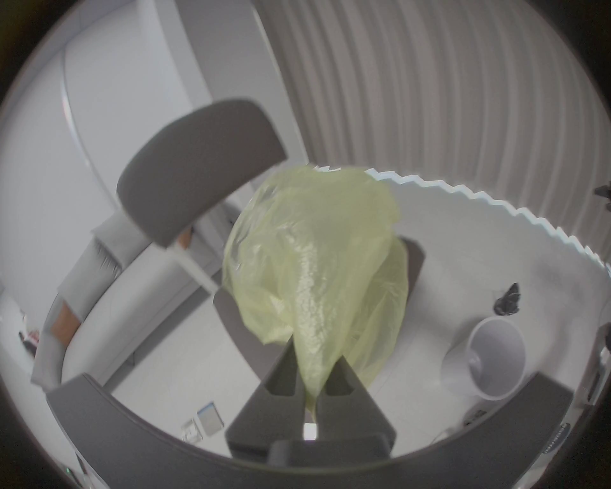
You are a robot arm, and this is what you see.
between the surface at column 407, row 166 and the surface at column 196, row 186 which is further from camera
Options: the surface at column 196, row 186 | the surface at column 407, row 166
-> the surface at column 407, row 166
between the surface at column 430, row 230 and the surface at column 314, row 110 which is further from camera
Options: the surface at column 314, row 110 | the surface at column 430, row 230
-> the surface at column 314, row 110
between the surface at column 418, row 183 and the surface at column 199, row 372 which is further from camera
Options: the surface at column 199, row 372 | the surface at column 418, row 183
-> the surface at column 418, row 183
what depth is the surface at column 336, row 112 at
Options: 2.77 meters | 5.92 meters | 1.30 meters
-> 1.30 meters
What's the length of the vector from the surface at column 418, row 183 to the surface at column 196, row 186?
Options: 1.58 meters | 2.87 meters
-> 1.58 meters
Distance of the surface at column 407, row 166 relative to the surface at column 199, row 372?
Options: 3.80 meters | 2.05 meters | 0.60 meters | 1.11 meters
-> 2.05 meters
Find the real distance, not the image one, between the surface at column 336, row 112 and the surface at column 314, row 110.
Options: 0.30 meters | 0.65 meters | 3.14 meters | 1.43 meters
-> 0.30 meters
